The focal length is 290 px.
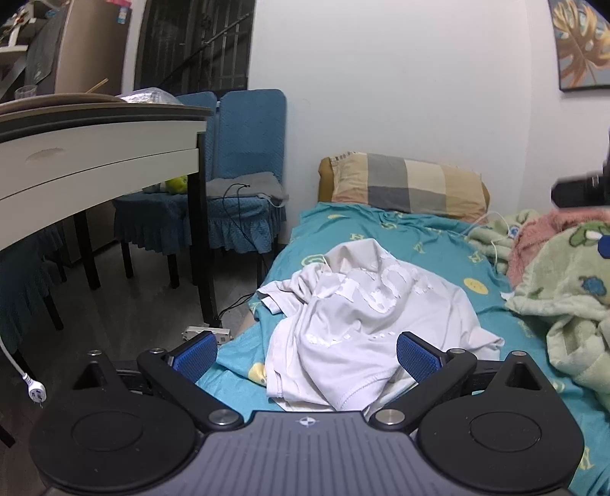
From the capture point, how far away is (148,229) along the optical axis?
1108 mm

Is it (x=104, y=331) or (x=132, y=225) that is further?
(x=132, y=225)

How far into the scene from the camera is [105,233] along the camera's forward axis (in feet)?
4.823

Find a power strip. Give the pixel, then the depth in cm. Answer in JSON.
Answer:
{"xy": [223, 334], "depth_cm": 92.4}

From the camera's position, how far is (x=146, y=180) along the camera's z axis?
56.4cm

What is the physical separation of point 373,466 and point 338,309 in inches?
12.80

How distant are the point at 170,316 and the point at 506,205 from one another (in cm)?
174.1

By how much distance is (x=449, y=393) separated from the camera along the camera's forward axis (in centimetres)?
7.1

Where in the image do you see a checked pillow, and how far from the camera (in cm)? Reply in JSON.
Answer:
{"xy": [408, 183], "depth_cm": 108.5}

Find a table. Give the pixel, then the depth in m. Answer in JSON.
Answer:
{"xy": [95, 153], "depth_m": 0.387}

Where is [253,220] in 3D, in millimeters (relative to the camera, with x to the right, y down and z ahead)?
(-214, -179, 1115)

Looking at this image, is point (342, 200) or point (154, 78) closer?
point (342, 200)

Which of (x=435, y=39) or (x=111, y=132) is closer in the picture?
(x=111, y=132)

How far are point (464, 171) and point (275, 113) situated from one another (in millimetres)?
968

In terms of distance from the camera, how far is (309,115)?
129.9 centimetres

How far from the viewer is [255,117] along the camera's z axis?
1.301 meters

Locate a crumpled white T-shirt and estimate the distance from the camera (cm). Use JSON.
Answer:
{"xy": [362, 321], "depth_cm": 37.2}

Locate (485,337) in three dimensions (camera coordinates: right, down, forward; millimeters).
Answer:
(286, 116, 384)

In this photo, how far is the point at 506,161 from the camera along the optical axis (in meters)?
1.163

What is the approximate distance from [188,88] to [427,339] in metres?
1.811

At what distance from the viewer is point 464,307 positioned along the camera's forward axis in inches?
17.23

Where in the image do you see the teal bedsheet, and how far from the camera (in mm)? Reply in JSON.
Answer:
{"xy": [431, 248], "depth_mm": 771}
